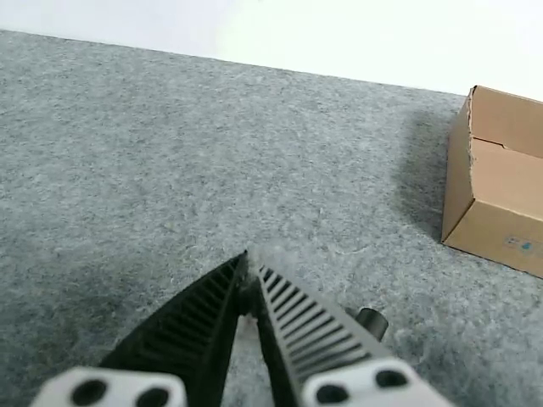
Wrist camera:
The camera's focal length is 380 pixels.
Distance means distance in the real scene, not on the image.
The direct distance between the spot at column 240, row 367 and the spot at column 164, row 387 works out to 14.6 centimeters.
When the spot at column 164, row 387 and the spot at column 311, row 25 are compared by camera distance, the farther is the spot at column 311, row 25.
The extra depth of the spot at column 37, row 122 over the spot at column 169, row 348 is 24.3 centimeters.
